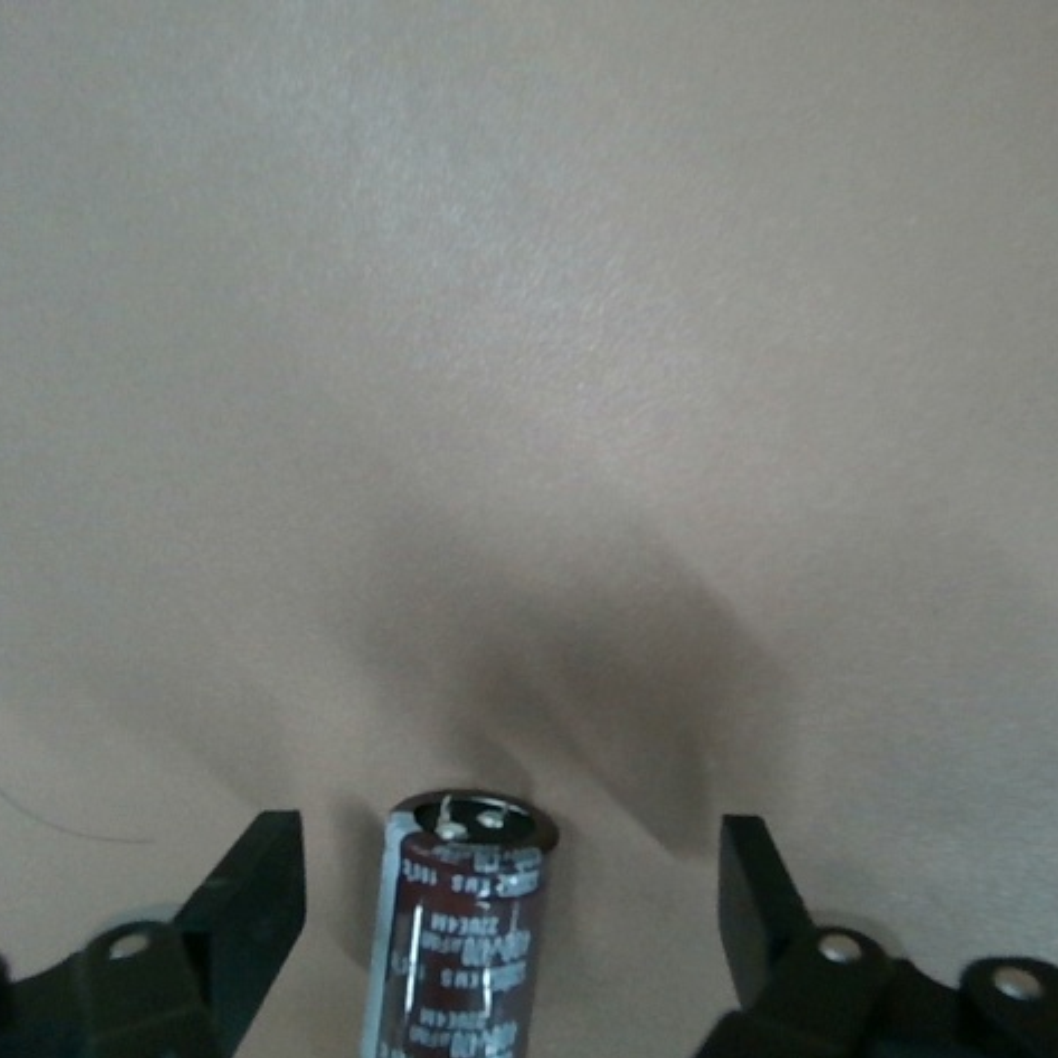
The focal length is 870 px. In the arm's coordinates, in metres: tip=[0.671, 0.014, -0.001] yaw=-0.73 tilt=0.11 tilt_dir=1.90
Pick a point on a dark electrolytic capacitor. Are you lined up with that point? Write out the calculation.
Dark electrolytic capacitor: at (468, 940)
Where the gripper would land: (509, 874)
Gap right in the image ≈ -0.002 m
Gap up in the image ≈ -0.002 m
Image right, in the arm's axes = (cos(yaw), sin(yaw)) = (cos(-0.73), sin(-0.73)) = (0.745, -0.667)
Image up, in the arm's axes = (-sin(yaw), cos(yaw)) = (0.667, 0.745)
Move = gap right × image right + gap up × image up = -0.002 × (0.745, -0.667) + (-0.002) × (0.667, 0.745) = (-0.003, 0.000) m
New position = tip + move = (0.671, 0.014) + (-0.003, 0.000) = (0.668, 0.014) m
Length of the move = √((-0.003)² + 0.000²) = 0.003 m
Lined up (within 0.02 m)? 0.003 < 0.02, so yes
